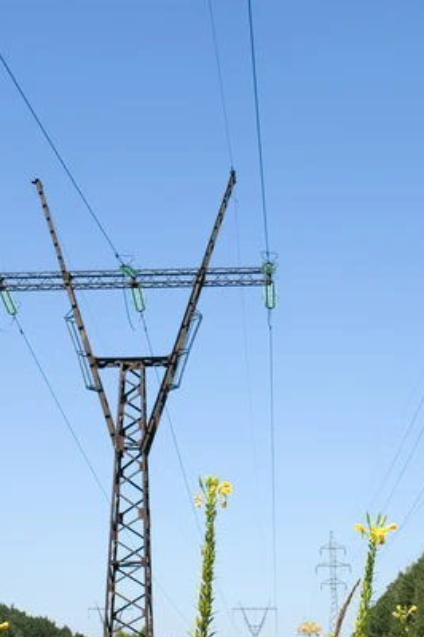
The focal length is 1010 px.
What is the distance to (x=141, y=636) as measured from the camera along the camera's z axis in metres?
22.0

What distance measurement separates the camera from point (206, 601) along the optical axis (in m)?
2.46

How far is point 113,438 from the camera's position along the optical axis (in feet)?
77.2

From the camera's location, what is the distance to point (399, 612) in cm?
401

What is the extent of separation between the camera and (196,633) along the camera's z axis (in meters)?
2.46

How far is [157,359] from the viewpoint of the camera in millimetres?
24457
